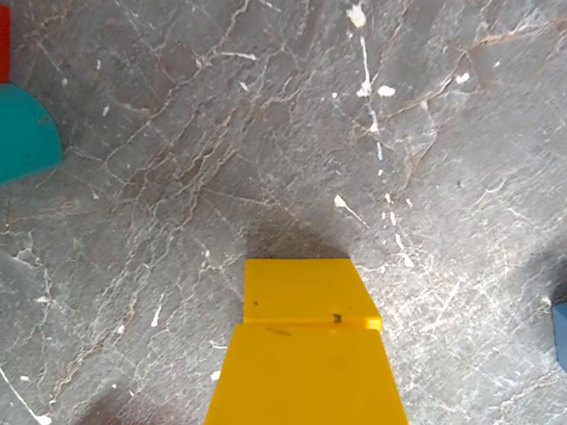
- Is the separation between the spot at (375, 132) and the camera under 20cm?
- Yep.
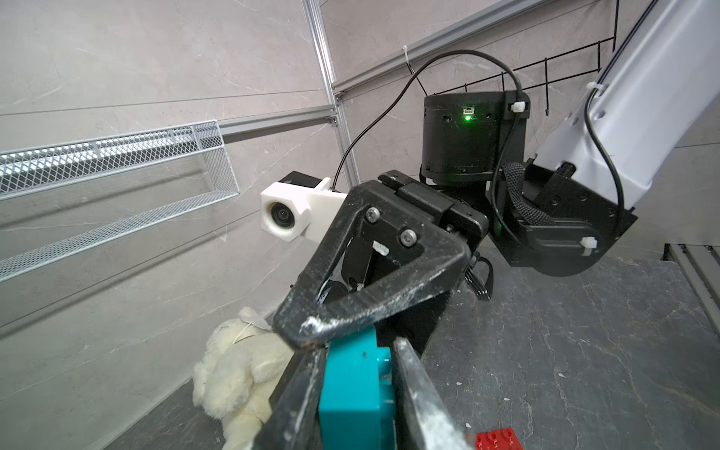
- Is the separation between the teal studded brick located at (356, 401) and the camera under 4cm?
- Nope.
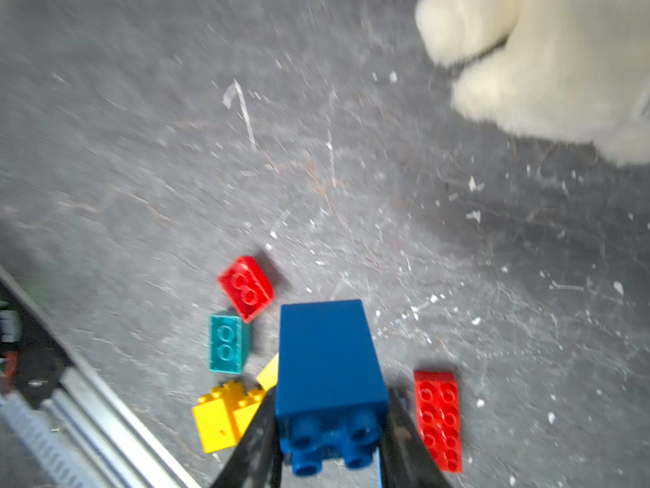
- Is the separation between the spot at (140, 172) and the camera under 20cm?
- Nope.
